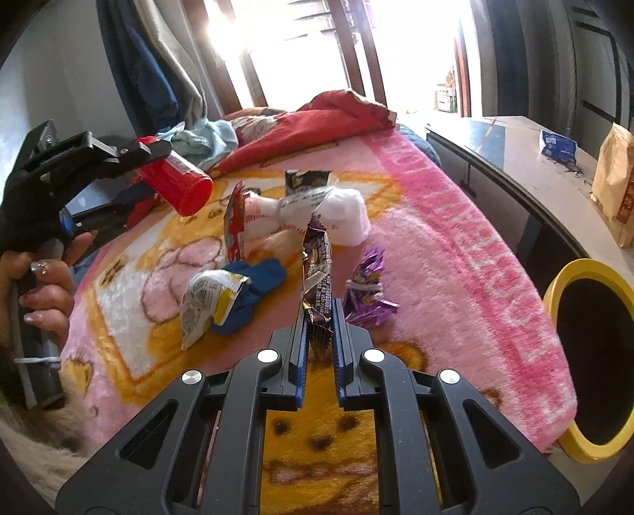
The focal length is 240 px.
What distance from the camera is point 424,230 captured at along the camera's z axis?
23.9 centimetres

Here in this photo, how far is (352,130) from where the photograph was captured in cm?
46.5

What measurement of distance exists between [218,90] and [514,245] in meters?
1.699

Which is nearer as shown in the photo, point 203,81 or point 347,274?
point 347,274

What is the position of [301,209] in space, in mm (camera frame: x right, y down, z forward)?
(-14, -40, 225)

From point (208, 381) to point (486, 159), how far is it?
79.9cm

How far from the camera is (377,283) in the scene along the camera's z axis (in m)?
0.196

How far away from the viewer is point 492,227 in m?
0.215

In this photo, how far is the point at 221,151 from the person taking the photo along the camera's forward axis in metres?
0.510

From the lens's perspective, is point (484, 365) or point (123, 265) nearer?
point (484, 365)

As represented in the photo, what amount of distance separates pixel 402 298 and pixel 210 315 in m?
0.162

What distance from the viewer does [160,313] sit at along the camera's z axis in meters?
0.247

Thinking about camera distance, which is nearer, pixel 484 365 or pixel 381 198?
pixel 484 365

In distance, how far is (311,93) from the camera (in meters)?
1.381

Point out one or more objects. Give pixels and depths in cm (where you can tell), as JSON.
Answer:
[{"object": "pink cartoon blanket", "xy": [455, 246], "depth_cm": 21.3}, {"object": "red quilt", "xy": [317, 118], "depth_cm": 48.4}, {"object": "red cup", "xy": [180, 182], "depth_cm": 14.1}, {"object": "brown snack wrapper", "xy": [317, 273], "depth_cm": 12.1}, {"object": "yellow-rimmed bin", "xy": [555, 285]}]

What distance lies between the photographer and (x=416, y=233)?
239mm

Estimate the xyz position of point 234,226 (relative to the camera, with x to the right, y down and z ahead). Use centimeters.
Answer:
(-8.2, -2.6, 23.3)

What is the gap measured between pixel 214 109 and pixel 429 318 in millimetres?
1568
